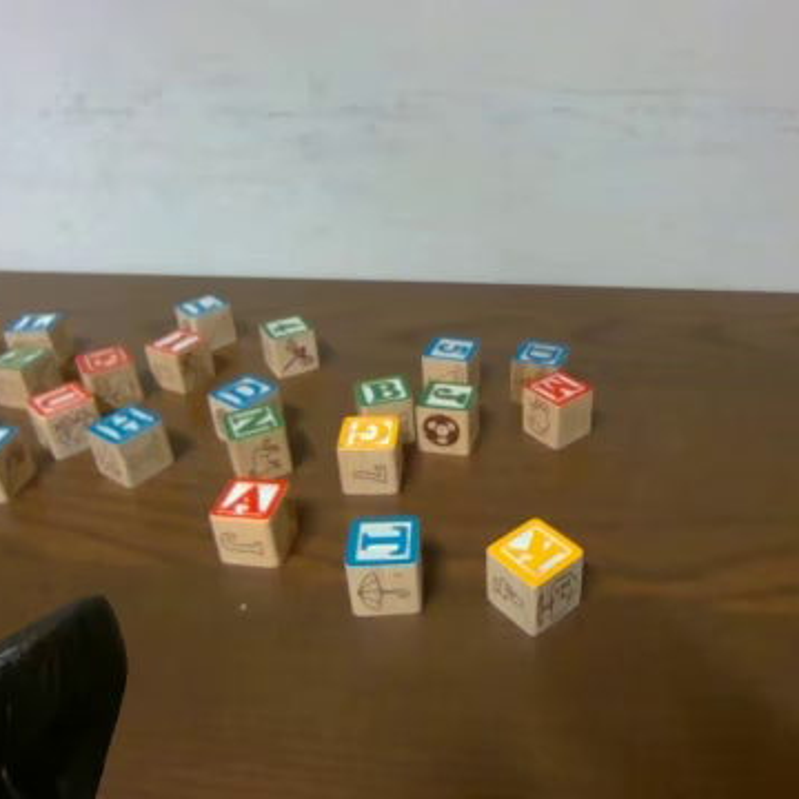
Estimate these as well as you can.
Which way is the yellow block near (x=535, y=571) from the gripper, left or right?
right
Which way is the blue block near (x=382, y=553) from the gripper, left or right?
left
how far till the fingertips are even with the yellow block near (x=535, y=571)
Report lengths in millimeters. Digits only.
165
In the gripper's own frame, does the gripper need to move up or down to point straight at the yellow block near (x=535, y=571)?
down
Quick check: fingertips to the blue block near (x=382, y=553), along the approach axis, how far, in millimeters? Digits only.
177
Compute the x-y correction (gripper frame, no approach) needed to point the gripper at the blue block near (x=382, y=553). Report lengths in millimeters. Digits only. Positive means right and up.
[-40, -115]
